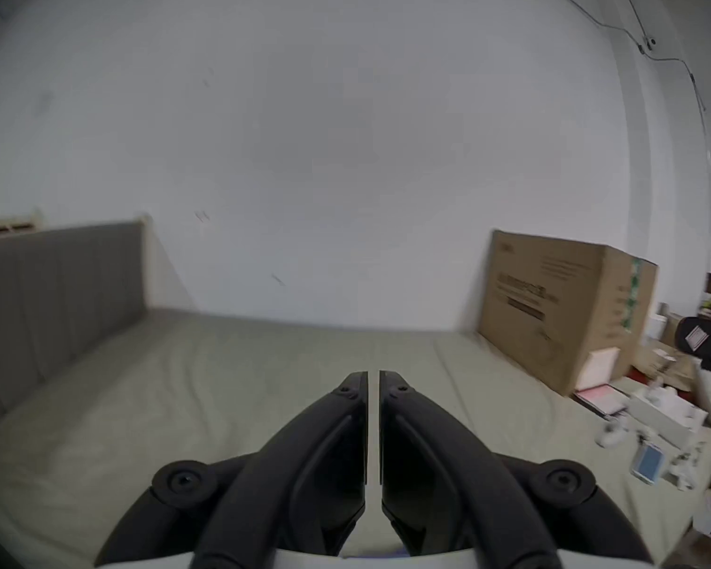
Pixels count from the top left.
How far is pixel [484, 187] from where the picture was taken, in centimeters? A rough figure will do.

107 cm

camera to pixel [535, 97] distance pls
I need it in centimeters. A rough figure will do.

97 cm

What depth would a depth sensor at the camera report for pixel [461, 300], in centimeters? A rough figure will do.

118 cm

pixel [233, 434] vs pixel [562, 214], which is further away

pixel [562, 214]

